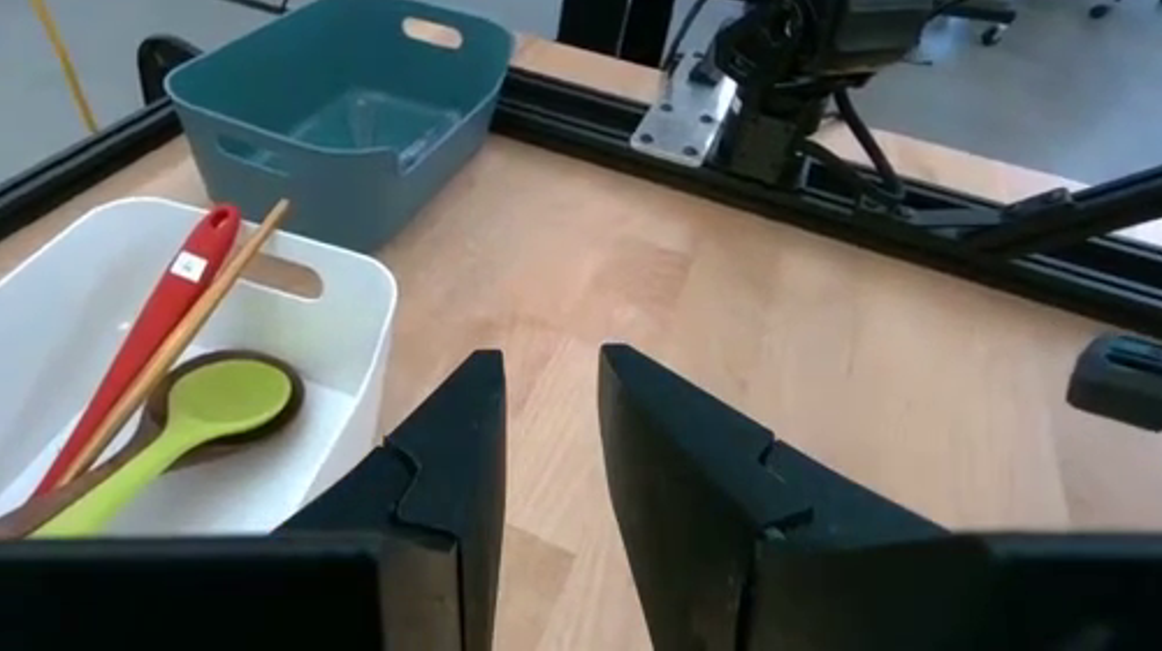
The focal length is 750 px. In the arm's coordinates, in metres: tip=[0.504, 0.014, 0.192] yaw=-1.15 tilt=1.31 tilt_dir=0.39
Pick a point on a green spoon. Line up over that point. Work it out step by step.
Green spoon: at (191, 422)
Going straight down, the gripper lands: below the image
Gap right in the image ≈ -0.101 m
Gap up in the image ≈ 0.113 m
Image right, in the arm's axes = (cos(yaw), sin(yaw)) = (cos(-1.15), sin(-1.15)) = (0.408, -0.913)
Image up, in the arm's axes = (-sin(yaw), cos(yaw)) = (0.913, 0.408)
Move = gap right × image right + gap up × image up = -0.101 × (0.408, -0.913) + 0.113 × (0.913, 0.408) = (0.062, 0.138) m
Goal = tip + move = (0.504, 0.014) + (0.062, 0.138) = (0.566, 0.152) m
Distance to move = √(0.062² + 0.138²) = 0.151 m
Already lined up (within 0.02 m)? 0.151 ≥ 0.02, so no
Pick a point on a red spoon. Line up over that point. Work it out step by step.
Red spoon: at (156, 339)
Going straight down, the gripper lands: below the image
Gap right in the image ≈ -0.114 m
Gap up in the image ≈ 0.127 m
Image right, in the arm's axes = (cos(yaw), sin(yaw)) = (cos(-1.15), sin(-1.15)) = (0.408, -0.913)
Image up, in the arm's axes = (-sin(yaw), cos(yaw)) = (0.913, 0.408)
Move = gap right × image right + gap up × image up = -0.114 × (0.408, -0.913) + 0.127 × (0.913, 0.408) = (0.069, 0.156) m
Goal = tip + move = (0.504, 0.014) + (0.069, 0.156) = (0.573, 0.170) m
Distance to move = √(0.069² + 0.156²) = 0.171 m
Already lined up (within 0.02 m)? 0.171 ≥ 0.02, so no
